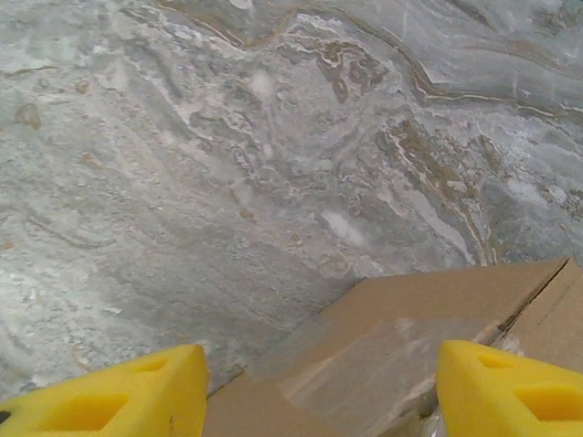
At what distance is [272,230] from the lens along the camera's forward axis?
0.276 m

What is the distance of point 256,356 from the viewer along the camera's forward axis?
0.853ft

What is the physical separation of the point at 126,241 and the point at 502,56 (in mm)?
326

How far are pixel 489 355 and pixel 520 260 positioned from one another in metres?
0.272

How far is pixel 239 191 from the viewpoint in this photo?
27.6cm

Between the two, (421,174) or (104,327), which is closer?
(104,327)

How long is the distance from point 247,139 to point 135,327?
13.2 centimetres

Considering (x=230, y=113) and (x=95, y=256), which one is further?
(x=230, y=113)

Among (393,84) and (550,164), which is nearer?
(393,84)

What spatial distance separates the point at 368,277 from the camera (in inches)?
11.22

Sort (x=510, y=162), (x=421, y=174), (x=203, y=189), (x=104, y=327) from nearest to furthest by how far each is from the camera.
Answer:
1. (x=104, y=327)
2. (x=203, y=189)
3. (x=421, y=174)
4. (x=510, y=162)

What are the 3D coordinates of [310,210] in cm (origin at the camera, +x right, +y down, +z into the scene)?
(1.3, -0.6, 28.5)

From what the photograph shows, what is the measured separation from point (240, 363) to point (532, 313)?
0.592 ft

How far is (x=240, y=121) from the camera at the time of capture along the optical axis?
0.285 m

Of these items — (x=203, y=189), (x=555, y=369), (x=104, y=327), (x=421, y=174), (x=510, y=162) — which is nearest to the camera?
(x=555, y=369)

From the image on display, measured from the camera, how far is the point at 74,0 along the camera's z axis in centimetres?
27.5

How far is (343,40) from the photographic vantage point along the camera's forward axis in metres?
0.316

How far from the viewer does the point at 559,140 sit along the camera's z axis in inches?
13.66

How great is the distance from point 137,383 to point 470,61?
13.91 inches

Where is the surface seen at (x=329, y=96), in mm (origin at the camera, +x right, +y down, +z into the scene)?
(27, -87, 304)

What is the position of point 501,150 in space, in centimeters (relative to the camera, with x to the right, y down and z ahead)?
(16.6, -5.4, 33.1)

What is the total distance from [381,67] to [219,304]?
0.676 ft

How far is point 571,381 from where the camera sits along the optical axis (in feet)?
0.224
